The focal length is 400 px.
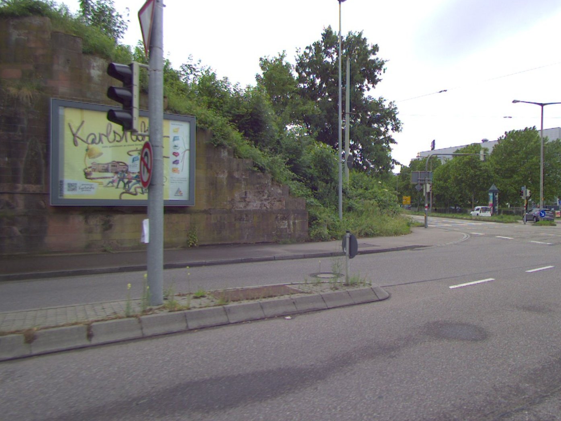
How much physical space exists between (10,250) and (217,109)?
30.0 feet

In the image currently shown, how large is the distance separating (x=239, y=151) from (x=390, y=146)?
31868 millimetres

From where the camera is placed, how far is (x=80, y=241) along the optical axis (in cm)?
1191

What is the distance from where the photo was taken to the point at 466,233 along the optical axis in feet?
66.2

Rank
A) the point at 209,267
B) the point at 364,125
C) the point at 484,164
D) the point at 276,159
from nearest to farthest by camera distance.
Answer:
the point at 209,267
the point at 276,159
the point at 364,125
the point at 484,164

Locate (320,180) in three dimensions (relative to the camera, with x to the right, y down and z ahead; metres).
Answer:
(1.97, -1.42, 19.24)

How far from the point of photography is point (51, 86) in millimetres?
11601

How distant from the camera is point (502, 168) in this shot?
68437mm

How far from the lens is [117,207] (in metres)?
12.4

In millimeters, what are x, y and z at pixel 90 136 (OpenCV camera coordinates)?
(-5372, -2029, 11809)

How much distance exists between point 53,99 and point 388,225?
1412cm

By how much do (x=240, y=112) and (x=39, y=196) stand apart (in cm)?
839

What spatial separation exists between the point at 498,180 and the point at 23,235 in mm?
72516

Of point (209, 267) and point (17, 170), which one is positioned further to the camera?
point (17, 170)

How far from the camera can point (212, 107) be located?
14189mm

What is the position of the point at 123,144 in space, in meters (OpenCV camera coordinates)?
(-4.62, -1.90, 12.20)

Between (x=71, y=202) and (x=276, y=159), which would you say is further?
(x=276, y=159)

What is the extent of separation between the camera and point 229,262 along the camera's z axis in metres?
10.4

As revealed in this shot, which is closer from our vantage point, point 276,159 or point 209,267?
point 209,267

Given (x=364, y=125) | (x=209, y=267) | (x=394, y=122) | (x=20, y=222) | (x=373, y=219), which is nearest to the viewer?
(x=209, y=267)

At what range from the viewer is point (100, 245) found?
477 inches

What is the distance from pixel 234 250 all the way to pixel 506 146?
7170 centimetres

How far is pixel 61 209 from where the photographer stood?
1170 cm
